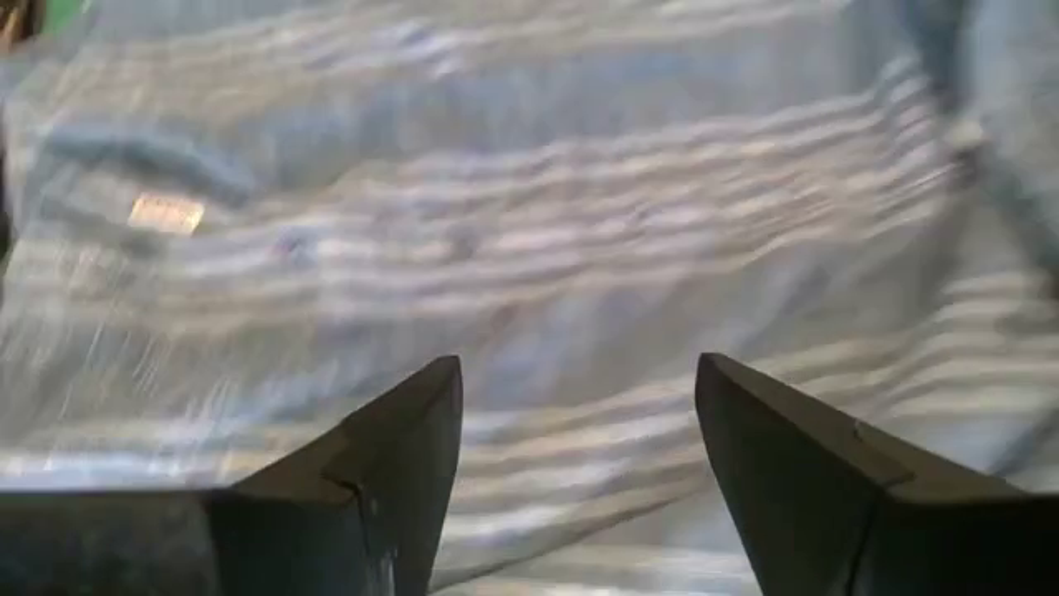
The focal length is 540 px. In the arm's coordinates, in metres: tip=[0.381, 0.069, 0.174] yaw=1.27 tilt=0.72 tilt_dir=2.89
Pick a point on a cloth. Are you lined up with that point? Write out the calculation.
Cloth: at (432, 121)
Spot straight below the gripper: (567, 454)
Offset right in the image ~ -0.076 m
Offset up in the image ~ 0.191 m
Image right, in the arm's axes = (cos(yaw), sin(yaw)) = (cos(1.27), sin(1.27)) = (0.296, 0.955)
Image up, in the arm's axes = (-sin(yaw), cos(yaw)) = (-0.955, 0.296)
Move = offset right * image right + offset up * image up = -0.076 * (0.296, 0.955) + 0.191 * (-0.955, 0.296) = (-0.205, -0.016) m
Target = tip + move = (0.381, 0.069) + (-0.205, -0.016) = (0.176, 0.053) m
Length of the move = sqrt((-0.205)**2 + (-0.016)**2) = 0.206 m
Lined up (within 0.02 m)? 0.206 >= 0.02, so no
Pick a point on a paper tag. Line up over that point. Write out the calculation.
Paper tag: at (167, 214)
Spot straight below the gripper: (567, 454)
Offset right in the image ~ -0.222 m
Offset up in the image ~ 0.128 m
Image right, in the arm's axes = (cos(yaw), sin(yaw)) = (cos(1.27), sin(1.27)) = (0.296, 0.955)
Image up, in the arm's axes = (-sin(yaw), cos(yaw)) = (-0.955, 0.296)
Move = offset right * image right + offset up * image up = -0.222 * (0.296, 0.955) + 0.128 * (-0.955, 0.296) = (-0.188, -0.174) m
Target = tip + move = (0.381, 0.069) + (-0.188, -0.174) = (0.193, -0.105) m
Length of the move = sqrt((-0.188)**2 + (-0.174)**2) = 0.256 m
Already lined up (within 0.02 m)? 0.256 >= 0.02, so no
